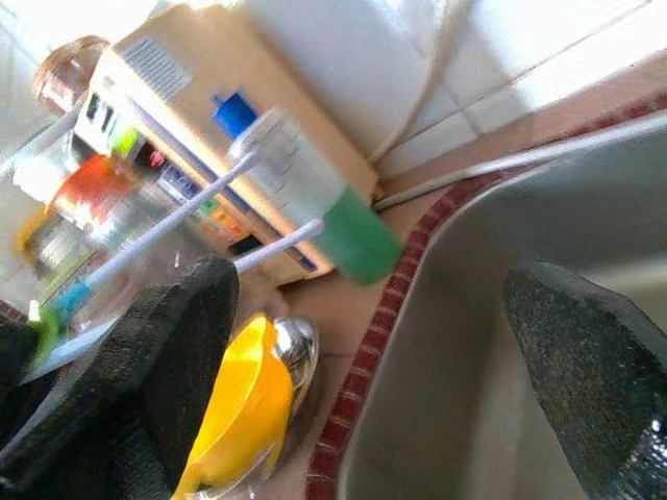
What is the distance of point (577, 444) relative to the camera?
0.073m

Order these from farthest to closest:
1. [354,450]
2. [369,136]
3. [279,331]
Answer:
[369,136], [279,331], [354,450]

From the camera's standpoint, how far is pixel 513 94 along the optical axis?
0.395 metres

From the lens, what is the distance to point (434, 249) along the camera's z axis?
38.5 cm

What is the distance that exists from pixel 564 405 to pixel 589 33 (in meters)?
0.365

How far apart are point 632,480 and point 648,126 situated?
30.3 centimetres

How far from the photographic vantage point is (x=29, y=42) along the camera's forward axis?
67.0 centimetres

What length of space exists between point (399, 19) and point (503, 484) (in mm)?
417

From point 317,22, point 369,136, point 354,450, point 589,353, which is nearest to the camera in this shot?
point 589,353

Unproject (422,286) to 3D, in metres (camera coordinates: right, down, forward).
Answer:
(0.078, 0.039, 0.369)

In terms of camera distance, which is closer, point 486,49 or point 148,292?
point 148,292

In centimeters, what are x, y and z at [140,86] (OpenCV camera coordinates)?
(-15.8, -12.7, 33.7)

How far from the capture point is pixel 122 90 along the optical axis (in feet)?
1.146

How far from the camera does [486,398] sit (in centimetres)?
37.6

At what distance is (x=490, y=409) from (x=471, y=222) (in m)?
0.170

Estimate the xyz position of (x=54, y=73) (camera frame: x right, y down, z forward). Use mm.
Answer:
(-341, -207, 506)

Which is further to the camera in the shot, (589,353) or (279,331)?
(279,331)

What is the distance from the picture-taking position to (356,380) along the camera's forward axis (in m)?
0.309

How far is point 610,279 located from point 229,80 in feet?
1.272

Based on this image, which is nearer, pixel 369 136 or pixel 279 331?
pixel 279 331

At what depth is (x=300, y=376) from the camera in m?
0.306

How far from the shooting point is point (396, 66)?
0.426m

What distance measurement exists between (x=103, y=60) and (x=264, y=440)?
1.043 ft
